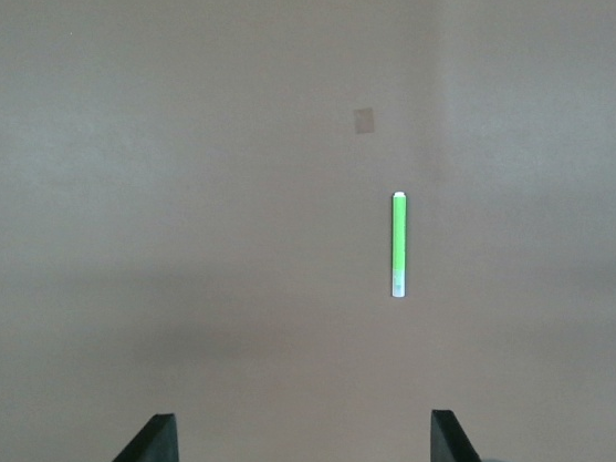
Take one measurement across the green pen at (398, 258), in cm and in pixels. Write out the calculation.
Actual size ~ 13.4 cm
Opposite edges: (398, 297), (399, 192)
Size in the image = sqrt((399 - 398)**2 + (297 - 192)**2) = 105 px
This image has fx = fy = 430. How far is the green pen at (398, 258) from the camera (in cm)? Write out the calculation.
Depth = focal length * actual size / size in the image = 430 * 13.4 / 105 = 54.9 cm
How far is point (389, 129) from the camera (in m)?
0.529
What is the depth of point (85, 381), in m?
0.578
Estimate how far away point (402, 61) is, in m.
0.518
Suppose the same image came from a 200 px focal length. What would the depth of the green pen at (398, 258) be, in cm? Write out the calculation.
Depth = focal length * actual size / size in the image = 200 * 13.4 / 105 = 25.5 cm
